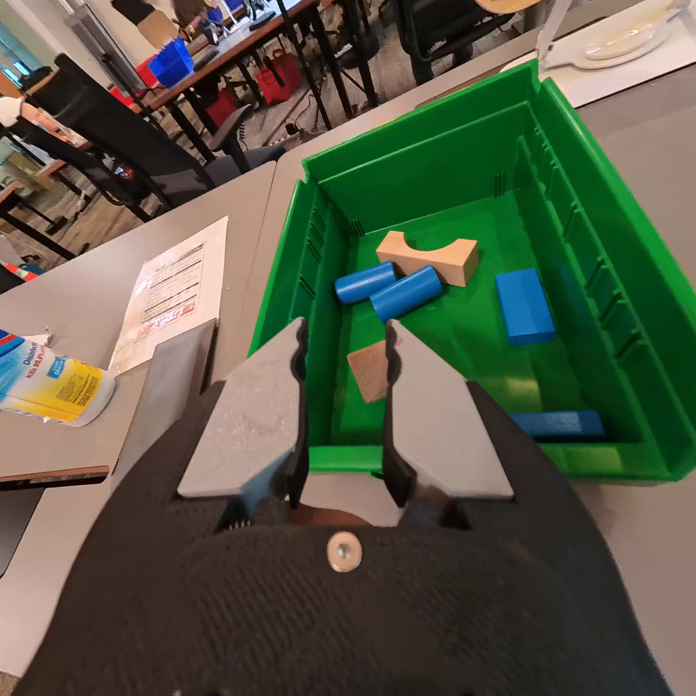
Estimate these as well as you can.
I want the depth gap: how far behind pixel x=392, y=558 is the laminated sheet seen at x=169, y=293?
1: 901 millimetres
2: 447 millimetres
2: 447 millimetres
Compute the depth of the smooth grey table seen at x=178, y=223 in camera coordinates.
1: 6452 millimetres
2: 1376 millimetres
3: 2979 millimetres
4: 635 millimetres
4: 635 millimetres
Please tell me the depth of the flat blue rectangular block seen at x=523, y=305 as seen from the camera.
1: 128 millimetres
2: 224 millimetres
2: 224 millimetres
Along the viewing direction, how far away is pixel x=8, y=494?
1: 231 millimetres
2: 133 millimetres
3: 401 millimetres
3: 401 millimetres
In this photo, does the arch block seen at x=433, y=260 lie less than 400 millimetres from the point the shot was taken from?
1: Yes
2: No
1: Yes
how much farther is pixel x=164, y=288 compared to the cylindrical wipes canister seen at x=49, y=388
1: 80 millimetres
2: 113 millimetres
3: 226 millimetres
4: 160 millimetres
4: 160 millimetres
